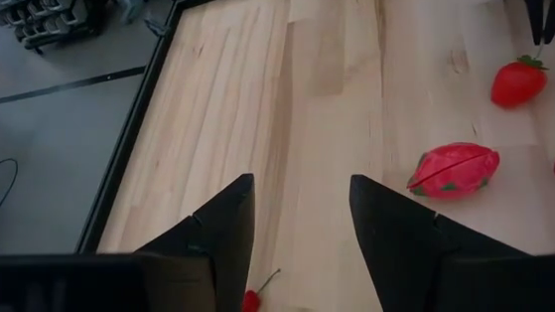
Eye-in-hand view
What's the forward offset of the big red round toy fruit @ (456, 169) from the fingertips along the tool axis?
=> 0.145 m.
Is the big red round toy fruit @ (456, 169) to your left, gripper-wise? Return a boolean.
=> False
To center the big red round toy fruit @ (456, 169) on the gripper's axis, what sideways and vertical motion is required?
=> Right: 0.141 m, down: 0.061 m.
